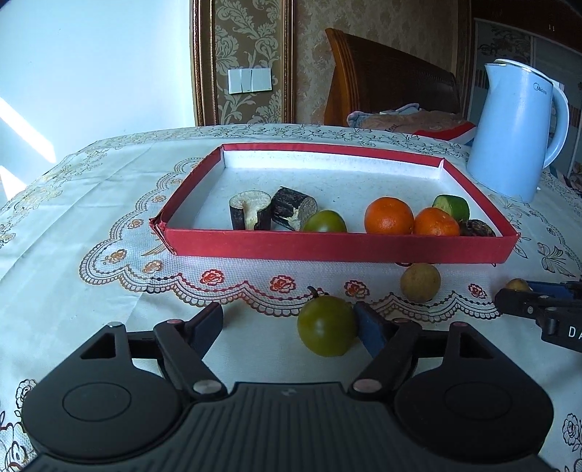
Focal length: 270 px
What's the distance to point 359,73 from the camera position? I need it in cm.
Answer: The camera is 106.6 cm from point 359,73.
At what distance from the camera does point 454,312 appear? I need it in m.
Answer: Estimated at 0.168 m.
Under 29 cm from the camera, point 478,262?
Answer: yes
